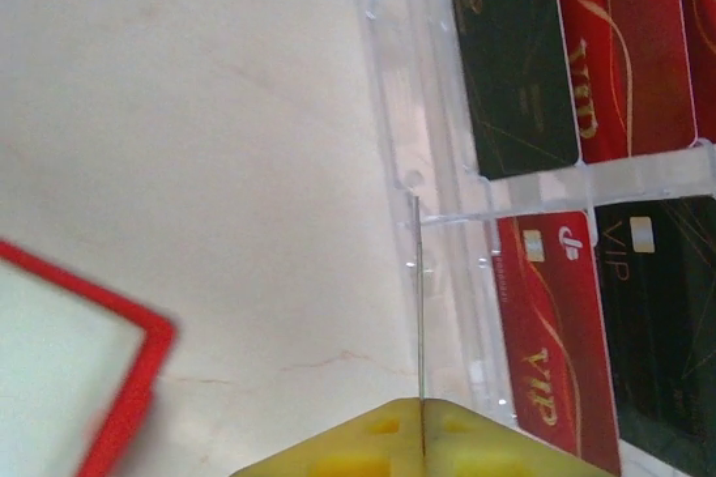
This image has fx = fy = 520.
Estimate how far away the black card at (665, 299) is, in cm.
16.2
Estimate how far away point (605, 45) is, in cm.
14.9
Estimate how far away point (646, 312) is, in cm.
16.1
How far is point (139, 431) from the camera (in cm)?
21.8
